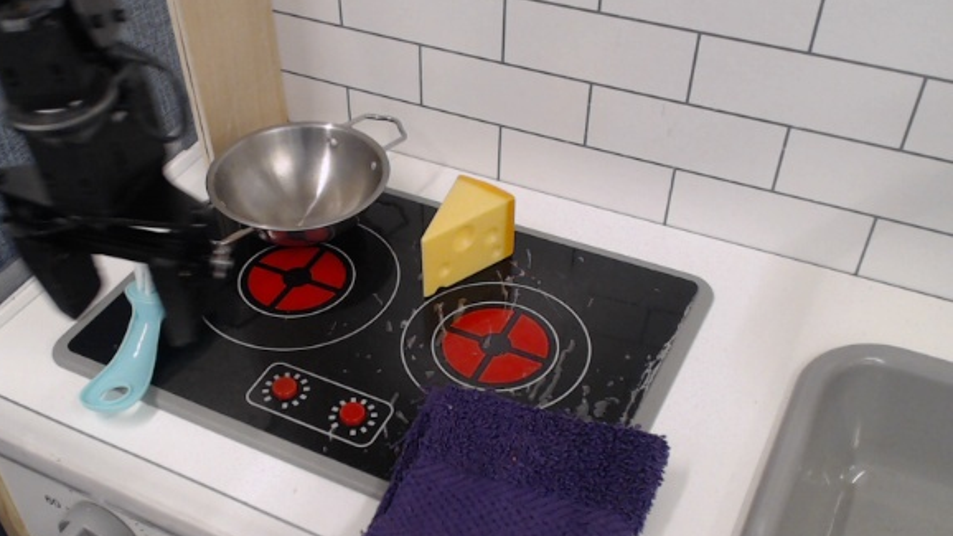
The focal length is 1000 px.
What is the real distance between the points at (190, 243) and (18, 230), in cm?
7.4
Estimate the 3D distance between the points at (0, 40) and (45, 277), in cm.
11.5
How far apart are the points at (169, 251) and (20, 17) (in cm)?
9.8
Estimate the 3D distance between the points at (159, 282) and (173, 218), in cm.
3.0
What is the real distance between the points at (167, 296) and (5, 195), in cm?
7.6
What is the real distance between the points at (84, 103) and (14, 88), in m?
0.024
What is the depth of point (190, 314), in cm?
40.9
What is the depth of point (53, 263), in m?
0.419
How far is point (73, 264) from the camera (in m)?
0.432
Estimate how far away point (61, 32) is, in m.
0.332
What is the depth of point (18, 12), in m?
0.334
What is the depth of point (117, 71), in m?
0.373
